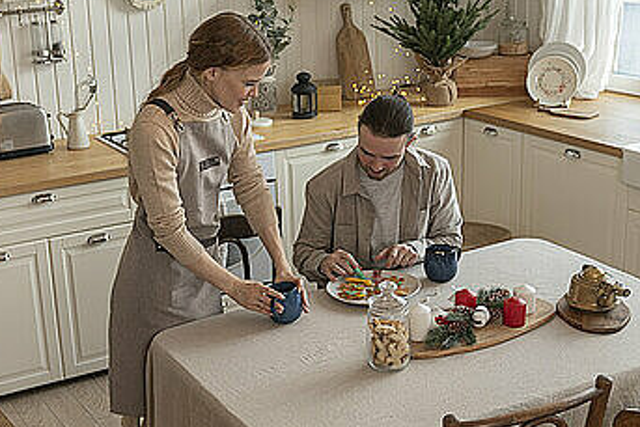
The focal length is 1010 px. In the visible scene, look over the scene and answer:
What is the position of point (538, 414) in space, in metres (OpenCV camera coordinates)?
(0.42, 0.39, 2.00)

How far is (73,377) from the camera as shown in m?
3.98

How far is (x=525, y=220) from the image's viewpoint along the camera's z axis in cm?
454

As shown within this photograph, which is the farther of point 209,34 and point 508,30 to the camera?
point 508,30

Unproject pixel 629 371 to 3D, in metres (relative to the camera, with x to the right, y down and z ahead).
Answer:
(0.71, 0.36, 2.37)

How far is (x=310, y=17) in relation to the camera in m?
4.91

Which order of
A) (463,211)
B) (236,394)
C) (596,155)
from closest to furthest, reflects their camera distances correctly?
(236,394) < (596,155) < (463,211)

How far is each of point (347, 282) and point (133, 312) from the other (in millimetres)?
606

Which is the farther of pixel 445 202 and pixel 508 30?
pixel 508 30

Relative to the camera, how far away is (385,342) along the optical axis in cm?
235

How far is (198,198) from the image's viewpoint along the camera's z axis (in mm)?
2784

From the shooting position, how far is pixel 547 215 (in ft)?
14.5

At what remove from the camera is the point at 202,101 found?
2.67 metres

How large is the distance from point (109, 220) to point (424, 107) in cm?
169

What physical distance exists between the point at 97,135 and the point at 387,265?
1907 millimetres

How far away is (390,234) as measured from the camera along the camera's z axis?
121 inches

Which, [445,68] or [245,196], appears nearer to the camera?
[245,196]

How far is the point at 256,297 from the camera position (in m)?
2.59

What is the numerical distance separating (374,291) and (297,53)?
7.82 ft

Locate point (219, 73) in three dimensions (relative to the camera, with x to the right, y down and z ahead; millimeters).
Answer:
(-262, -364, 2619)

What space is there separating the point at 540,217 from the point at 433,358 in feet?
7.06

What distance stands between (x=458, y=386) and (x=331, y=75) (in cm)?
296

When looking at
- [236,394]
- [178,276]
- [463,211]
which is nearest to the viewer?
[236,394]
